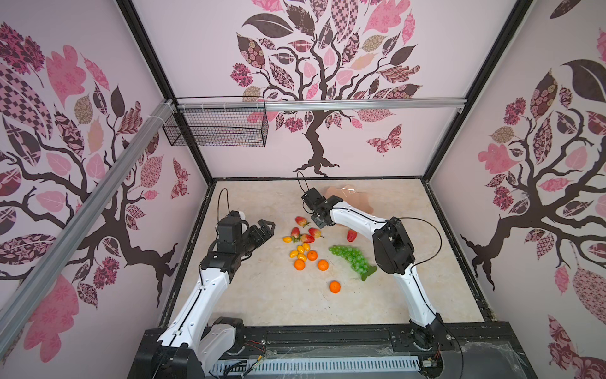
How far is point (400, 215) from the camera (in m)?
1.089
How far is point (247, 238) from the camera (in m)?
0.708
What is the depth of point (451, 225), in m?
1.097
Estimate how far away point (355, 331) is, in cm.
78.8
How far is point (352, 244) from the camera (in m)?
0.977
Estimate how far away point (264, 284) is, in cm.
88.3
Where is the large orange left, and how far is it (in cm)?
(299, 264), 90.4 cm
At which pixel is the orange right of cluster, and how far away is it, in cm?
(323, 265), 89.7 cm
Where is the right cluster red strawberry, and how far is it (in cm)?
(316, 233), 98.9 cm
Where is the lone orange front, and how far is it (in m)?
(335, 286), 0.843 m
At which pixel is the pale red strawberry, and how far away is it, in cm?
(306, 238), 97.9 cm
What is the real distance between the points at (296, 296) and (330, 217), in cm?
35.1
